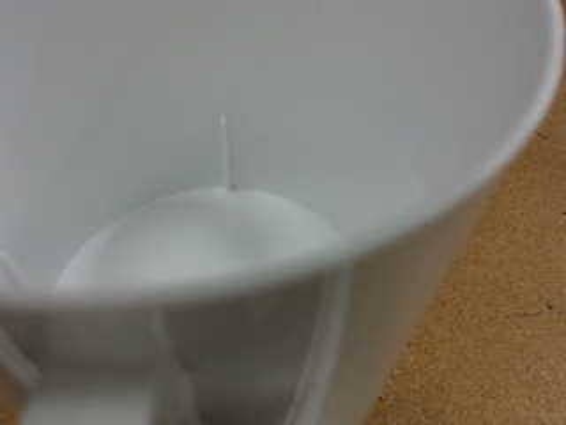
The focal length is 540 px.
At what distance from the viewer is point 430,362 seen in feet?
1.224

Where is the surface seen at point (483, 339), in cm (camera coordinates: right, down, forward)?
(13.6, 9.0, 38.6)

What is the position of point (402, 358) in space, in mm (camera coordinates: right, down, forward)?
(76, 101, 375)

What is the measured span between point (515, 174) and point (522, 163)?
0.019 metres

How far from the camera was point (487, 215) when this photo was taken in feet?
1.558

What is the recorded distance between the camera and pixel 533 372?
368 mm

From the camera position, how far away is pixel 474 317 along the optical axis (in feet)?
1.308

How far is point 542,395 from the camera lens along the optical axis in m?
0.356

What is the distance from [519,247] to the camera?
1.474ft

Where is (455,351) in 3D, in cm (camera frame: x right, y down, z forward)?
(11.4, 9.7, 37.9)

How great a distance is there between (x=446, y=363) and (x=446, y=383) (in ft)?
0.048

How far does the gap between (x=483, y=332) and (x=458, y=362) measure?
0.109 feet

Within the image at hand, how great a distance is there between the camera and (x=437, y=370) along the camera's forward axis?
368 mm

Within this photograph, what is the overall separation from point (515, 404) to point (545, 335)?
6.4cm

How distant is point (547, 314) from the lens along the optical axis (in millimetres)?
402

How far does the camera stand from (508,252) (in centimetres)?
44.5

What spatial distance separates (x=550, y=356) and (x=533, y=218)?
0.138 m
